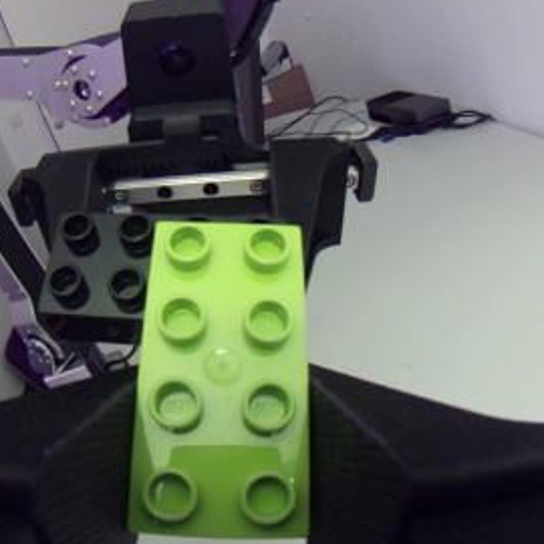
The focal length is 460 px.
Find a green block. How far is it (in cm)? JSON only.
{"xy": [220, 414], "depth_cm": 8.6}
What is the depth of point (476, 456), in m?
0.040
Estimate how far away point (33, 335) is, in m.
0.454
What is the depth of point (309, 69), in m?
2.016
